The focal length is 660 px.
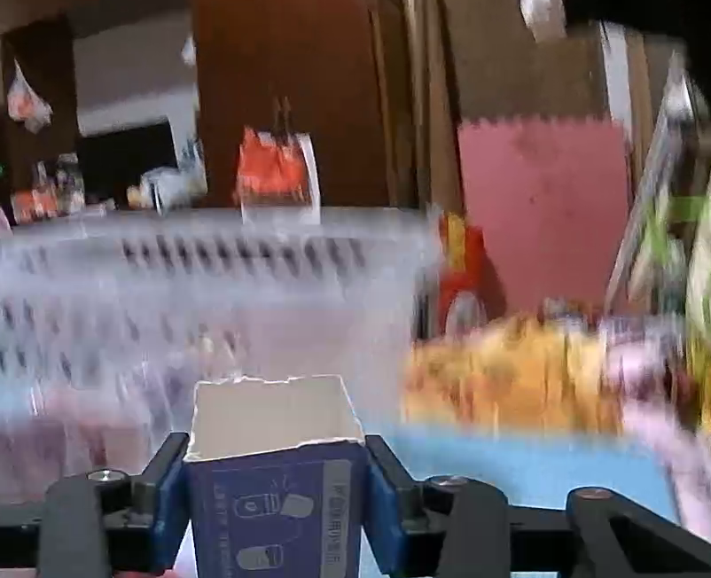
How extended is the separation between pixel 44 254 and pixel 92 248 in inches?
1.54

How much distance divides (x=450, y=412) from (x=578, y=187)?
2.028 metres

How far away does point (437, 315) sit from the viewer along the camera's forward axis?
271.8cm

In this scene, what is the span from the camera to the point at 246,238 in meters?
0.445

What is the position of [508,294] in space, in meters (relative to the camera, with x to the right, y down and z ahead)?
(0.675, 0.025, 2.859)

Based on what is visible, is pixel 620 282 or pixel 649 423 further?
pixel 620 282

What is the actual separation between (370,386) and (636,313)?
162.6 cm

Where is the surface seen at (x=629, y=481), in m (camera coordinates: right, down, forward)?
(0.157, 0.107, 0.339)

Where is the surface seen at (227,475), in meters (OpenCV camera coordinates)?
(-0.023, 0.035, 0.118)

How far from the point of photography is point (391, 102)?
8.347ft

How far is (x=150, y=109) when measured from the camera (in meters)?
3.291

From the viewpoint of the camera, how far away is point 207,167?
2.732m

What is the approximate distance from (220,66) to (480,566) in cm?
278.1

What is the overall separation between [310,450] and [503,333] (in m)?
1.246

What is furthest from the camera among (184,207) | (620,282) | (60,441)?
(184,207)

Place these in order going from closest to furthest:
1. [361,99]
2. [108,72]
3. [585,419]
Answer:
[585,419] < [361,99] < [108,72]

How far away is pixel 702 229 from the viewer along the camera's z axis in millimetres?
965

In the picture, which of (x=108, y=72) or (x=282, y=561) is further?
(x=108, y=72)

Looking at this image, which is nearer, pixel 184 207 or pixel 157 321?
pixel 157 321

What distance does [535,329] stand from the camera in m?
1.319

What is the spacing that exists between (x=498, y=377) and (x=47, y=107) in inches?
121.66

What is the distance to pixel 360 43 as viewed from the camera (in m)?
2.439

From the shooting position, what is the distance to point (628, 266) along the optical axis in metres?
1.858
